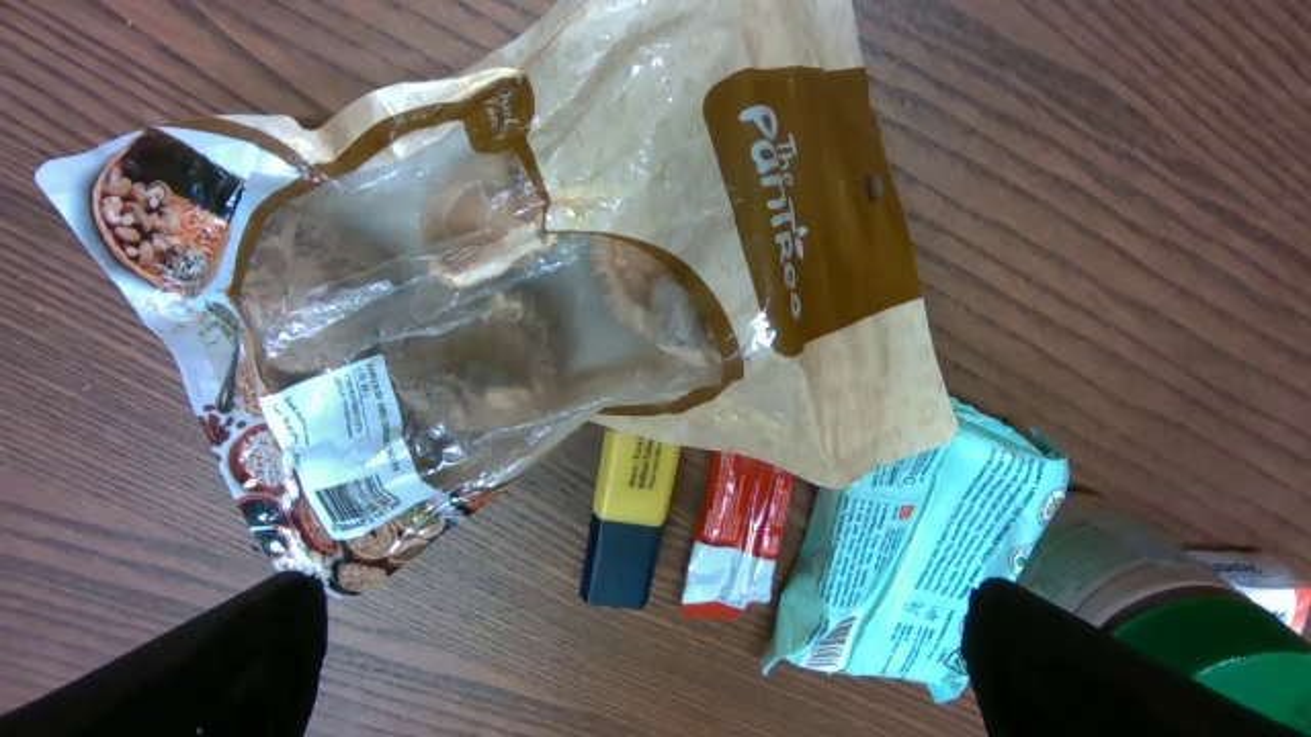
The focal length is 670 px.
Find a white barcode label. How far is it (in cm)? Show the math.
Location: (361, 445)
Edges: (318, 377), (384, 523)
Size in pixels = √((384 − 318)² + (523 − 377)²) = 160 px
Physical size ≈ 4.5 cm
Depth = focal length × physical size ÷ size in pixels = 670 × 4.5 ÷ 160 = 18.8 cm
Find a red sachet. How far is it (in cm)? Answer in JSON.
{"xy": [732, 535], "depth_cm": 22.7}
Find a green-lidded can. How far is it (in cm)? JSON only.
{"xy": [1176, 602], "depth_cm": 18.2}
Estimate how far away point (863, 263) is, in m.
0.184
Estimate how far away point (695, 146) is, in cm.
16.4
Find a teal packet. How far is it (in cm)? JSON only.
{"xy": [924, 553], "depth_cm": 21.7}
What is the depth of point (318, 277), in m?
0.181
